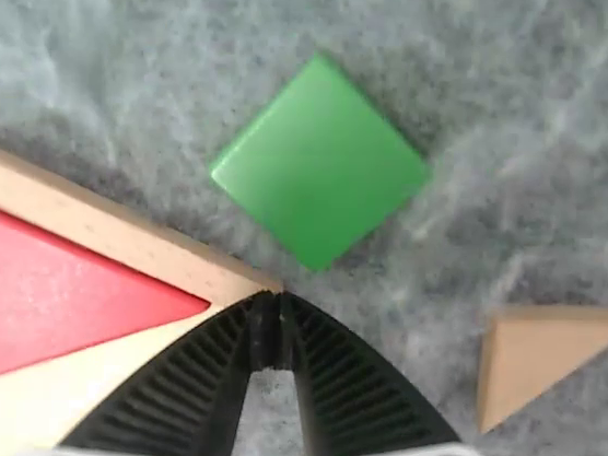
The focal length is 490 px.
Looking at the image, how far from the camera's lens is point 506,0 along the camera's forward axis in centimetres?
10.2

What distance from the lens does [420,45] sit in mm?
105

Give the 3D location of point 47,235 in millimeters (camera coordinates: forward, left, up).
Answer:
(115, 59, -2)

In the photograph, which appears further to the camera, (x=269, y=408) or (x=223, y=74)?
(x=269, y=408)

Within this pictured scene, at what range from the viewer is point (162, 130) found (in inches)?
4.43

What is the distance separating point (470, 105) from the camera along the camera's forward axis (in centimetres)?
10.9

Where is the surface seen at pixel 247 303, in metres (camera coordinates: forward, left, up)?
(0.117, 0.013, -0.018)

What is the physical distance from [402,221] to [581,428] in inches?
3.21

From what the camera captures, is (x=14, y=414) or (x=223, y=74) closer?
(x=223, y=74)

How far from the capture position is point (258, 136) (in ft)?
0.340

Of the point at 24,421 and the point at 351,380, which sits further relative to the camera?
the point at 24,421

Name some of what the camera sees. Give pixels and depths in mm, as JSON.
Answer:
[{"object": "tray", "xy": [88, 220], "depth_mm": 113}, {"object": "green square", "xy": [322, 176], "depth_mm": 106}]

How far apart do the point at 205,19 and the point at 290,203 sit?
0.043 metres

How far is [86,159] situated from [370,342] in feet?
0.275

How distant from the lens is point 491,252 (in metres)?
0.121

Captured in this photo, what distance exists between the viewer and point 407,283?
0.125 meters

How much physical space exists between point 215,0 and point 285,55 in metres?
0.018

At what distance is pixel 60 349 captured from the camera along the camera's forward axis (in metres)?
0.124
